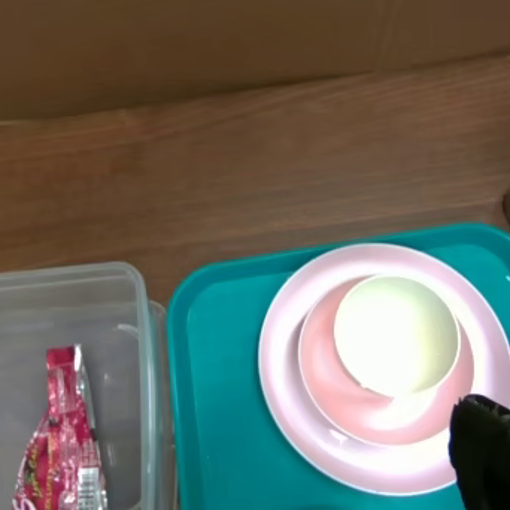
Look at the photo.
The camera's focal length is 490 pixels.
Q: How far forward must the end effector still travel before its fingertips come level with the red snack wrapper located at <60, 482> (meters)? Return JSON.
A: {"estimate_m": 0.172}
Q: What distance is the teal tray located at <242, 467> from the robot's fingertips (meters)? Return JSON.
A: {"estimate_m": 0.303}
Q: Do I correct left or right to get aligned with the red snack wrapper located at <60, 482>? Return JSON.
A: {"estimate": "left"}
Q: Looking at the image, is the pink plate located at <397, 470> situated on the gripper's left or right? Return JSON.
A: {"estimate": "right"}
Q: How much distance separates the camera from the pink plate located at <397, 470> (meters)? Return JSON.
A: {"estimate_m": 0.336}
